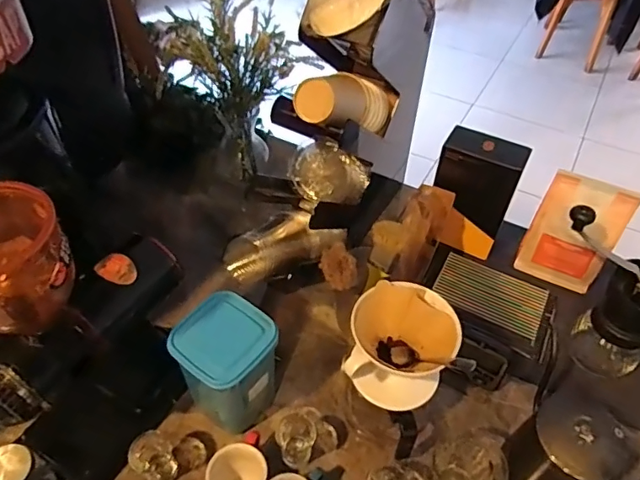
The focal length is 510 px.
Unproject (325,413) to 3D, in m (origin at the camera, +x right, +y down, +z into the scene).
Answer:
(0.007, 0.222, 0.648)

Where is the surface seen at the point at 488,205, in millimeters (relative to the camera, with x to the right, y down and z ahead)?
(252, -52, 757)

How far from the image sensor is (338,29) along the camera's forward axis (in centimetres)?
57.0

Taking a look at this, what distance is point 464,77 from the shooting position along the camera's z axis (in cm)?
269.4

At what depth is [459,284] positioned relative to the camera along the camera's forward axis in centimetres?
75.4

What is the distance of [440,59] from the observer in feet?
8.957

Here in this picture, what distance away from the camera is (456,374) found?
0.695m

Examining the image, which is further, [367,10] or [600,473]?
[367,10]

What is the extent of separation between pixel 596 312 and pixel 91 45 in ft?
2.488

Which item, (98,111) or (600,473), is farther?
(98,111)

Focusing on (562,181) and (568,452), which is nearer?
(568,452)

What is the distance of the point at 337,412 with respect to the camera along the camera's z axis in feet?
2.130

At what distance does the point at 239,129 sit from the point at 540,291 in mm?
543

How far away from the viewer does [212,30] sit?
0.817 m

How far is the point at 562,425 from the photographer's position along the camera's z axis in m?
0.510

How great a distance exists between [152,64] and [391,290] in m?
0.735

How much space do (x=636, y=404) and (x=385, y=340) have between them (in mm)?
565

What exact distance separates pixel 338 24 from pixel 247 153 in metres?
0.361

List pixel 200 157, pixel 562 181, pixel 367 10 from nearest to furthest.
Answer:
pixel 367 10
pixel 562 181
pixel 200 157

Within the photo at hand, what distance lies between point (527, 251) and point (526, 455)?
0.330 meters

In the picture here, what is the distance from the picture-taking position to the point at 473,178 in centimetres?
74.7

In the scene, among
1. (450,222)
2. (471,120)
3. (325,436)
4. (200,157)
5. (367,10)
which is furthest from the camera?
(471,120)

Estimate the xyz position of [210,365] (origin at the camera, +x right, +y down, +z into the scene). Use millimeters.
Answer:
(-112, 130, 521)
